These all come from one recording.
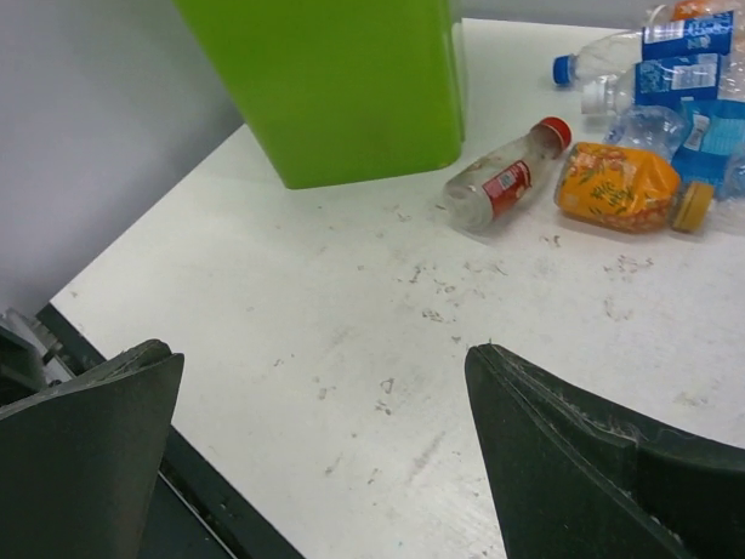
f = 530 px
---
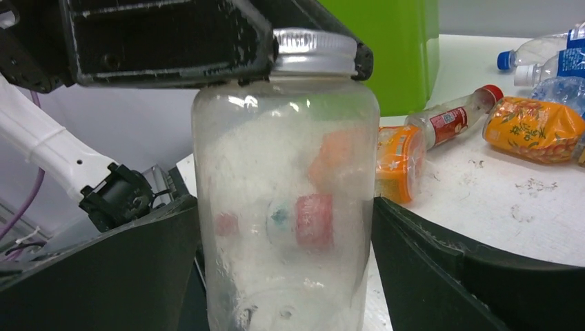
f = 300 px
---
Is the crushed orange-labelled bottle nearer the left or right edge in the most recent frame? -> right
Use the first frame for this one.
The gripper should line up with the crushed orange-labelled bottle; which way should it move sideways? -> right
